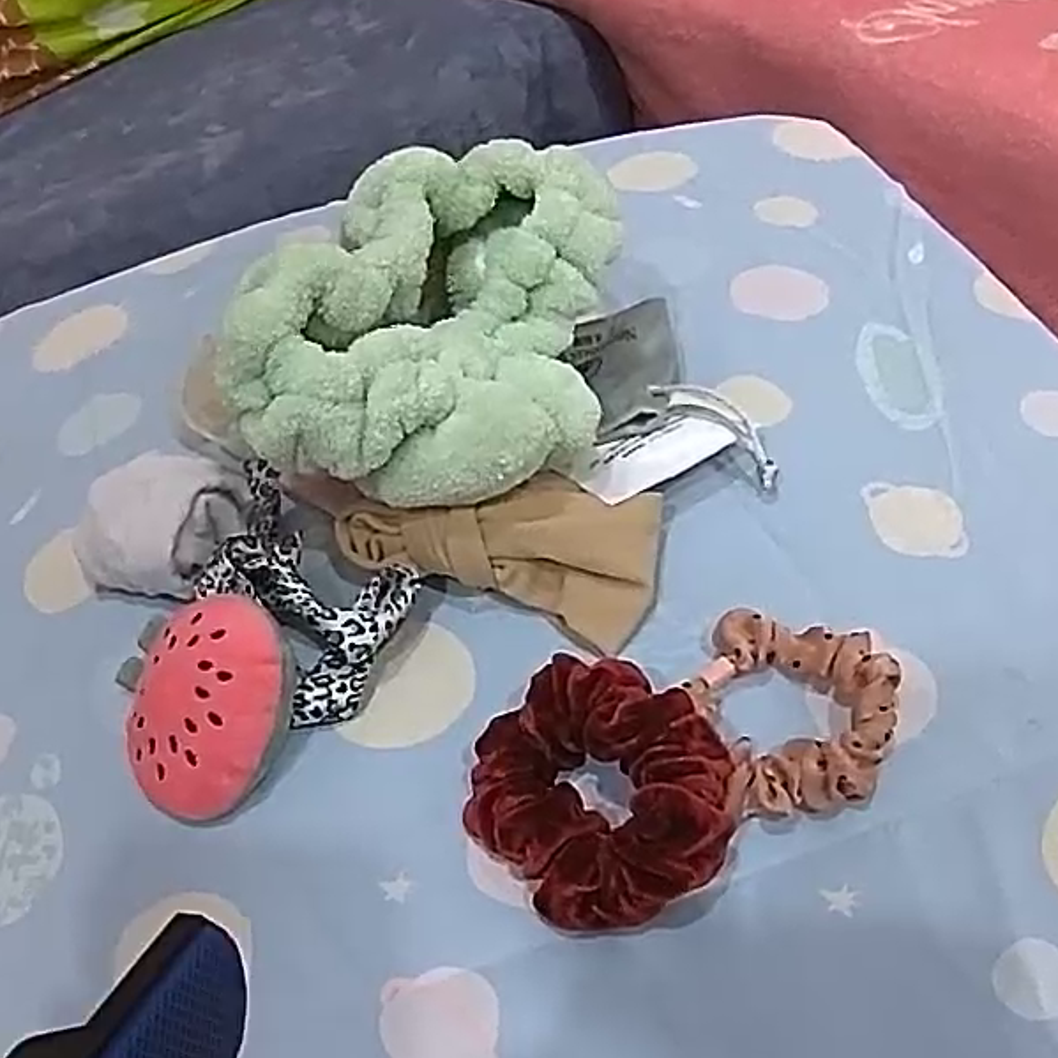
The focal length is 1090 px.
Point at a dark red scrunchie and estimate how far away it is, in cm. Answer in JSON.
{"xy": [590, 710], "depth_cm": 30.8}
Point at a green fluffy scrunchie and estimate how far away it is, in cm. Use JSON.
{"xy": [394, 352], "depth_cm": 32.3}
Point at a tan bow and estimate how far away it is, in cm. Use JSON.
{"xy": [543, 543], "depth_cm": 35.8}
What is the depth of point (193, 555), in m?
0.381
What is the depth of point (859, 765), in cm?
31.6
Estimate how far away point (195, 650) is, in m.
0.324
